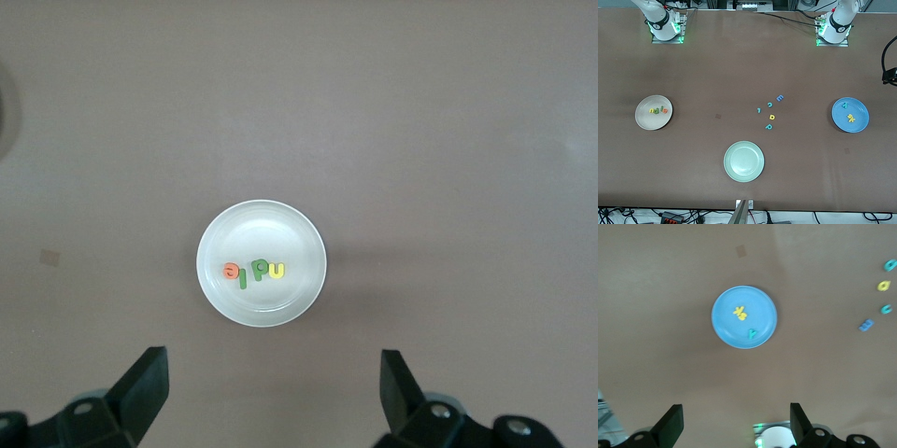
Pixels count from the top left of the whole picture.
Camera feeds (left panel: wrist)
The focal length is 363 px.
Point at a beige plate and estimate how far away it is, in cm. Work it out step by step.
Pixel: (263, 234)
Edges: (196, 263), (326, 263)
Apparent size = 326 - 196 = 130 px
True size ~ 19.9 cm
Distance = focal length * true size / apparent size = 363 * 19.9 / 130 = 55.6 cm
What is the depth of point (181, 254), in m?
0.575
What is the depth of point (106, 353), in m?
0.589
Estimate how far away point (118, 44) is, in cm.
54.5
